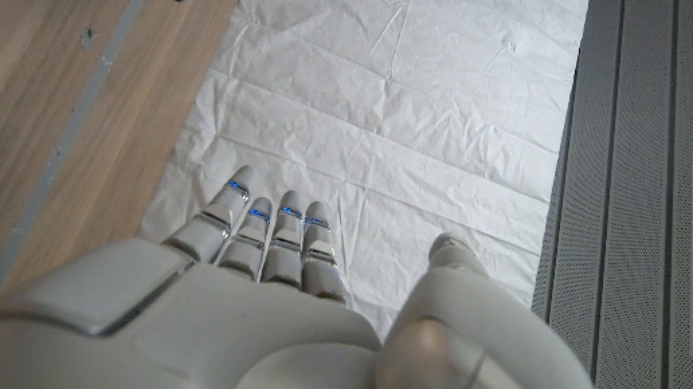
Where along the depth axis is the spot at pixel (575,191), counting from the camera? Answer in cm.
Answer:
147.8
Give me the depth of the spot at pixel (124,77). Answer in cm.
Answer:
28.4
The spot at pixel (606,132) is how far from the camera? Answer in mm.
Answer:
1453
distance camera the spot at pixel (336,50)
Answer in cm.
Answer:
62.3
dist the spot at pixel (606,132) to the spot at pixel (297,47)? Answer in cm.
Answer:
154.3
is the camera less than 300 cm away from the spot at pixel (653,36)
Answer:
yes
